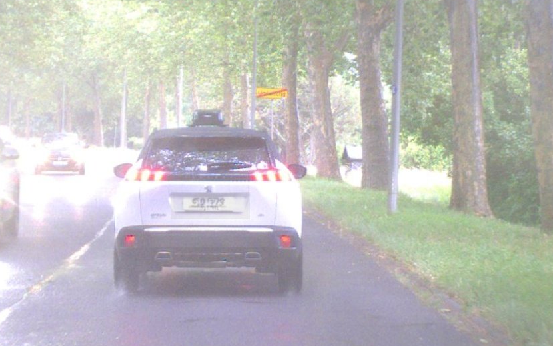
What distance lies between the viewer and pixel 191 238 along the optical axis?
20.2 m

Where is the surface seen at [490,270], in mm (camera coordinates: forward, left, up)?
(22219, -2078, -940)

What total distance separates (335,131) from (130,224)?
5178 centimetres

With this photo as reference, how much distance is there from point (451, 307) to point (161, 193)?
111 inches

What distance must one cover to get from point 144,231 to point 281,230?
1.21m

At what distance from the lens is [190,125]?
20.7m

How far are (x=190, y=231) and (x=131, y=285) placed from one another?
29.3 inches

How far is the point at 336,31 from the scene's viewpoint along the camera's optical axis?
7237 centimetres

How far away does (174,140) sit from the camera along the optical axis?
803 inches

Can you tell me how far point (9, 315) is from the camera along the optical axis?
17716 millimetres

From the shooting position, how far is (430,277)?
2269cm

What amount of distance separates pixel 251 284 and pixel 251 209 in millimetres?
1504

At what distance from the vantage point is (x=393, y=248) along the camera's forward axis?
2823 centimetres

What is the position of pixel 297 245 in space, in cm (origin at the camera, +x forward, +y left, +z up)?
(2024, -19, -64)

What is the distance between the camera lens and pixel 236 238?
20.2 meters

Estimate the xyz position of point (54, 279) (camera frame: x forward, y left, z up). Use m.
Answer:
(22.27, 2.16, -1.02)

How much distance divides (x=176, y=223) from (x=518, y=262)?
443 centimetres

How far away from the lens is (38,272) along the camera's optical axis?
75.7 ft
